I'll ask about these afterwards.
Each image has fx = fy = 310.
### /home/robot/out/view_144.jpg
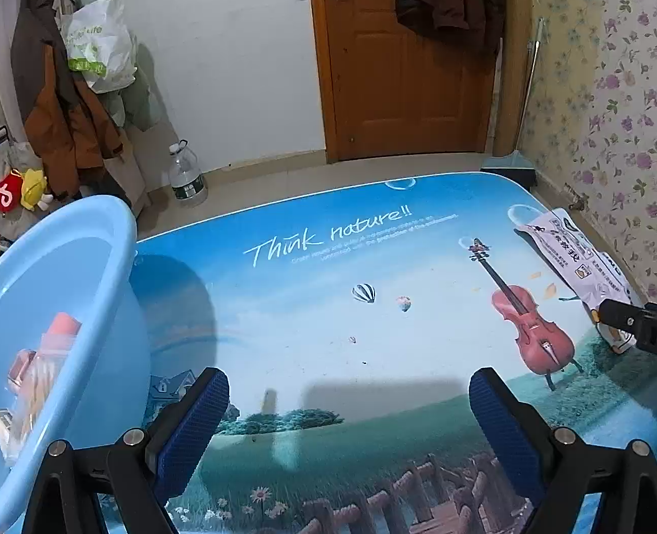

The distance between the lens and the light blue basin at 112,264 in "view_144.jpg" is 11.6 cm.
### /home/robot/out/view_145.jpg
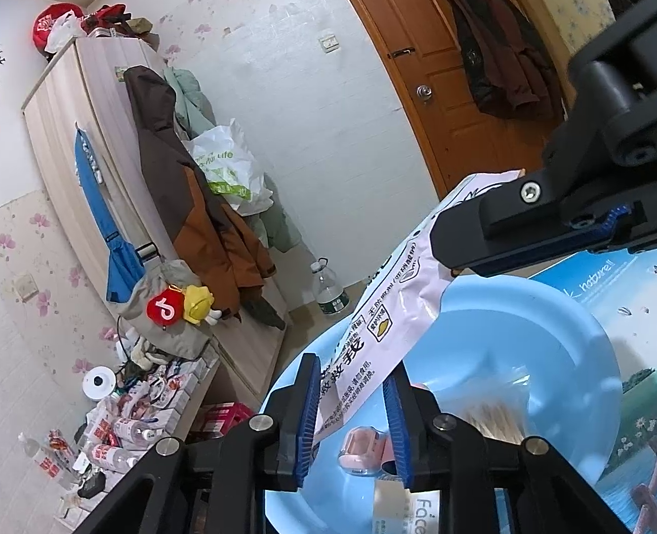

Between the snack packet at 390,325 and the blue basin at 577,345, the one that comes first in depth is the snack packet.
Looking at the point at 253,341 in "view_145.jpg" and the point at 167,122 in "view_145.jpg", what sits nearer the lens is the point at 167,122 in "view_145.jpg".
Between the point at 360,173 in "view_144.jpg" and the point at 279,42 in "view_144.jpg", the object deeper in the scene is the point at 360,173 in "view_144.jpg".
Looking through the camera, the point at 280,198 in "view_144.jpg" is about 137.5 cm away.
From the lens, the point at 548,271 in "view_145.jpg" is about 35.8 cm away.
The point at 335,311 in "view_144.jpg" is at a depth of 20.8 cm.
